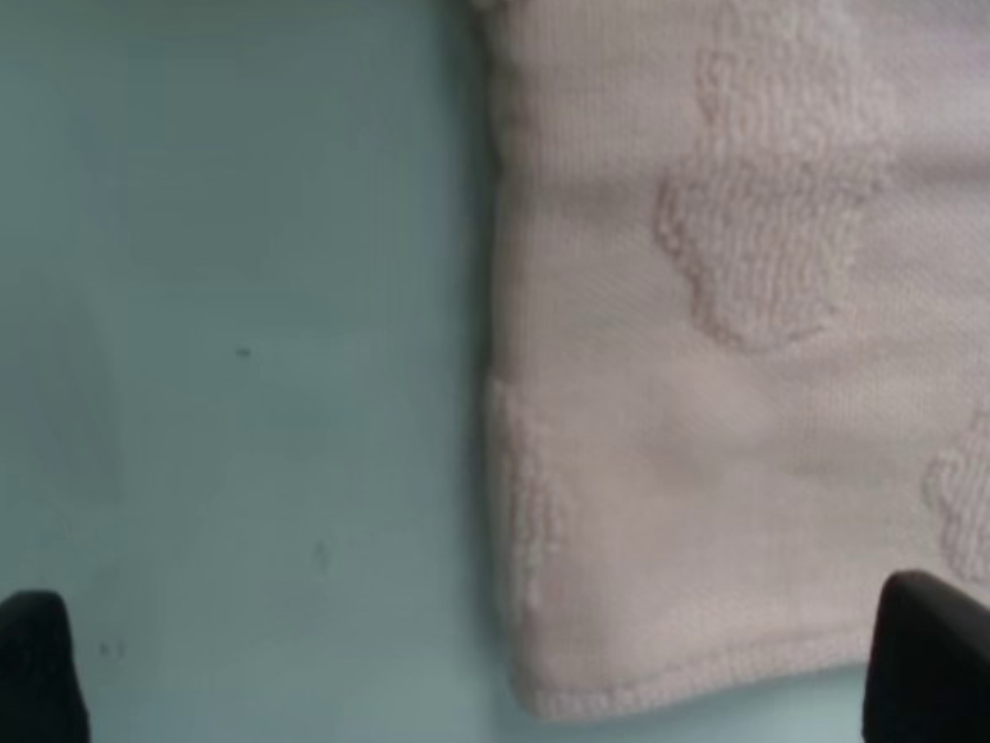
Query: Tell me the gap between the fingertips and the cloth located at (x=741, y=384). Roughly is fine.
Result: 5 cm
